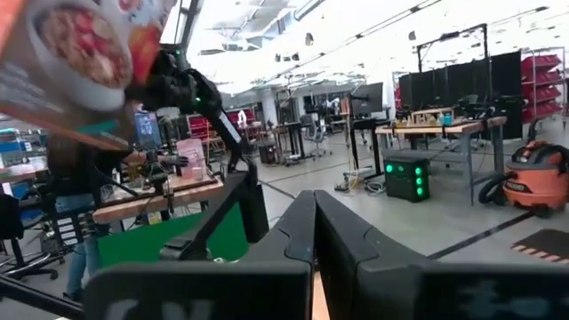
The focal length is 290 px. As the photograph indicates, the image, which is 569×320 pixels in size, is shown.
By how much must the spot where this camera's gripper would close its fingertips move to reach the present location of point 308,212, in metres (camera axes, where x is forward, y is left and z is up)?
(-0.024, 0.003, 0.002)

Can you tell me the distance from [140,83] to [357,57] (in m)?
5.54

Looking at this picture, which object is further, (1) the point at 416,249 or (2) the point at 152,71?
(1) the point at 416,249

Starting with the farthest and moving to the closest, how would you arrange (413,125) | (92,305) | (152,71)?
(413,125) → (152,71) → (92,305)

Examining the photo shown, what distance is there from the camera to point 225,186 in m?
0.76

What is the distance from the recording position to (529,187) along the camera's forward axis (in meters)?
2.63

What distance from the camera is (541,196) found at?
8.454 ft

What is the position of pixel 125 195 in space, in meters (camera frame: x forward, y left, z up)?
(1.904, 1.042, -0.253)

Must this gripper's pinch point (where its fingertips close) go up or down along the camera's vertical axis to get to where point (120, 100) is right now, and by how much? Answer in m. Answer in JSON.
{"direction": "up", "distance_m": 0.105}

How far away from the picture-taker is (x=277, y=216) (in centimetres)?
341.8

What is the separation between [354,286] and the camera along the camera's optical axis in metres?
0.06

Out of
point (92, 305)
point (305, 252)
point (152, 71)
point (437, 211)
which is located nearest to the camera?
point (92, 305)

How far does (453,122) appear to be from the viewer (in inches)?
126.15

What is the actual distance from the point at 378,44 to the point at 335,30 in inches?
32.76

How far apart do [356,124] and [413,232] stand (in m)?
1.80

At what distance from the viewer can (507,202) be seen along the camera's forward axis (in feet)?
9.50

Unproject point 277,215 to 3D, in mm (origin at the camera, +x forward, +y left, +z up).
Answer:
(3447, 63, -698)

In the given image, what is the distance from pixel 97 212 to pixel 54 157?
407 millimetres

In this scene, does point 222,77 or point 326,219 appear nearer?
point 326,219

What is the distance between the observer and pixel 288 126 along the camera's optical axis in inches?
227.47

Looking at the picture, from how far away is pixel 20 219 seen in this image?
272.7cm

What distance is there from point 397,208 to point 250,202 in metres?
1.67

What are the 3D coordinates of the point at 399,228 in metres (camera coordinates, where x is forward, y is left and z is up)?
(2.736, -1.108, -0.684)

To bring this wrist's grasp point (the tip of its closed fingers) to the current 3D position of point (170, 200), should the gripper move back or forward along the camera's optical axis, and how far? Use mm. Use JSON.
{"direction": "forward", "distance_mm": 1655}

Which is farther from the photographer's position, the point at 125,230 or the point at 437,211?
the point at 437,211

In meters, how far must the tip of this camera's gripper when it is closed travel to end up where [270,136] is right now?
5.71

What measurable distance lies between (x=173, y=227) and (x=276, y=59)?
14.409ft
